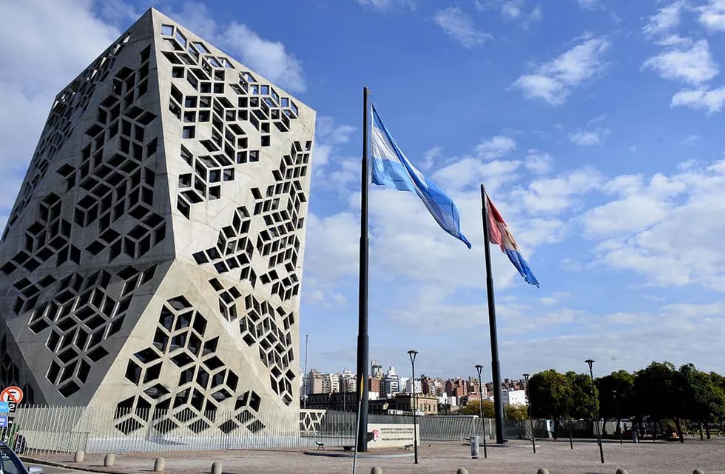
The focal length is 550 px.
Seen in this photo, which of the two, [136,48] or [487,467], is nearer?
[487,467]

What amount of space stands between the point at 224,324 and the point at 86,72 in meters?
23.8

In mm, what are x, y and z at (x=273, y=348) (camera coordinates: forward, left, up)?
(39094, 6324, -7899)

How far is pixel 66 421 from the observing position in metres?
26.5

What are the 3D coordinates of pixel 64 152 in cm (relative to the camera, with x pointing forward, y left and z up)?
(3778, 2042, 576)

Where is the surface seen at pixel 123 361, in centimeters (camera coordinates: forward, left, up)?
(2986, 1293, -675)

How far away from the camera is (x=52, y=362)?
102 feet

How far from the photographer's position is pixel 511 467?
20281 millimetres

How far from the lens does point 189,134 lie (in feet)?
121

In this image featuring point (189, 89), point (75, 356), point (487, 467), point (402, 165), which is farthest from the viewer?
point (189, 89)

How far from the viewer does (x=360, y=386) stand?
61.7 ft

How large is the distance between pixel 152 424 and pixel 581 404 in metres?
56.7

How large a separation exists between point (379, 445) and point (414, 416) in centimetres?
915

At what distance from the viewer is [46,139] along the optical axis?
43.7m

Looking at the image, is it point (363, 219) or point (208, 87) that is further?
point (208, 87)

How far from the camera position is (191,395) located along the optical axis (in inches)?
1286

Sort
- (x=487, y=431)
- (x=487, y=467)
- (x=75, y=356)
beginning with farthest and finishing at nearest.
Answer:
(x=487, y=431)
(x=75, y=356)
(x=487, y=467)

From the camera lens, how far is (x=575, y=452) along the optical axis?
32.2 metres

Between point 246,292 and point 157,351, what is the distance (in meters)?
7.70

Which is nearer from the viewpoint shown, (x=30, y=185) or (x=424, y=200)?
(x=424, y=200)

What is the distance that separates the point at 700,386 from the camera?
5438 centimetres

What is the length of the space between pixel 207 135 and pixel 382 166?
1784 cm

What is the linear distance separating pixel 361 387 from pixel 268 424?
739 inches
